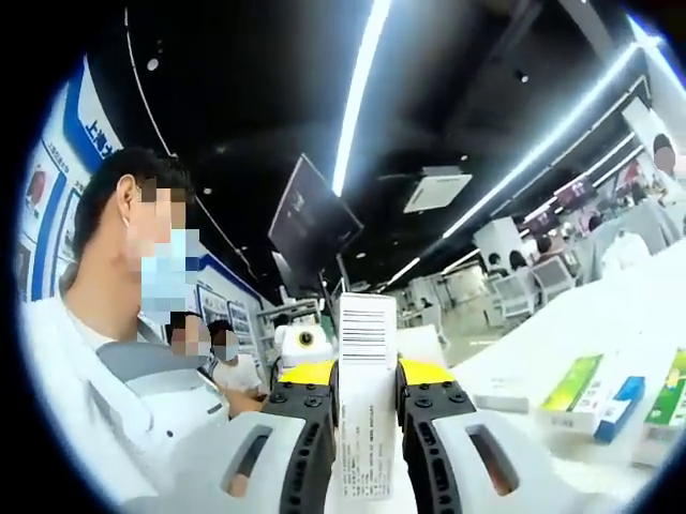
pixel (427, 197) or the tall white printed medicine box near (367, 402) farther away: Pixel (427, 197)
sensor-to-pixel (415, 334) distance: 2.0 m
pixel (399, 206) vs pixel (382, 164) nearer: Pixel (382, 164)
further back: pixel (387, 117) or pixel (449, 198): Pixel (449, 198)
line length the tall white printed medicine box near (367, 402) to pixel (387, 117): 2.5 m
pixel (427, 197) ↔ pixel (449, 198) distance: 0.5 m
pixel (403, 135) depth value: 2.3 m
